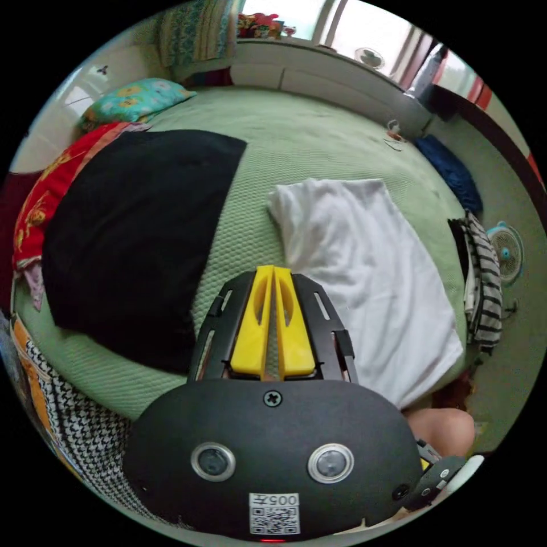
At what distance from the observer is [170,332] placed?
0.511 feet

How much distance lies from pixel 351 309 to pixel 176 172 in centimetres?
33.6

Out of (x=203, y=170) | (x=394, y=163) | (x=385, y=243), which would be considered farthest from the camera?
(x=394, y=163)

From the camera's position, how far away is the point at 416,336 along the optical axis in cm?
20.5

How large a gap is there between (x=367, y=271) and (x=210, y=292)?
234mm

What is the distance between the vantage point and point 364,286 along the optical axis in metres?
0.221

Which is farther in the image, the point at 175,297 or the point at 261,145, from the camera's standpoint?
the point at 261,145

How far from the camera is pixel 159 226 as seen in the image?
16.5 centimetres

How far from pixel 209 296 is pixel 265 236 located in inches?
4.39

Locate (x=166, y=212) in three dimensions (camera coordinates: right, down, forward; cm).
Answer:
(-14.6, -8.6, 17.2)

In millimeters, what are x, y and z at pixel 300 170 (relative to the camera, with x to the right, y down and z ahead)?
(49, -221, 285)

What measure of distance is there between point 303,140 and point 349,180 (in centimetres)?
19.8

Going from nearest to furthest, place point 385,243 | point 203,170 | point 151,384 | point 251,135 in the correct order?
point 151,384, point 203,170, point 385,243, point 251,135

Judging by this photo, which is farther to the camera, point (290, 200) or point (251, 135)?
point (251, 135)

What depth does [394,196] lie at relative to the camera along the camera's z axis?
329 mm

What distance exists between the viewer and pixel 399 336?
0.678 ft

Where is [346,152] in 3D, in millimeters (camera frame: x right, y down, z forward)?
(209, -373, 364)

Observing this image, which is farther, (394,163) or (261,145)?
(394,163)

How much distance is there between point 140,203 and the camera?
0.157m

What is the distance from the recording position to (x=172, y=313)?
156 mm

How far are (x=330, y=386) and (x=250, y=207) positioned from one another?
0.245 m

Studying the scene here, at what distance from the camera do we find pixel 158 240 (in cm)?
16.1

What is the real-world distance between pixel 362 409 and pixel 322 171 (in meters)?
0.384
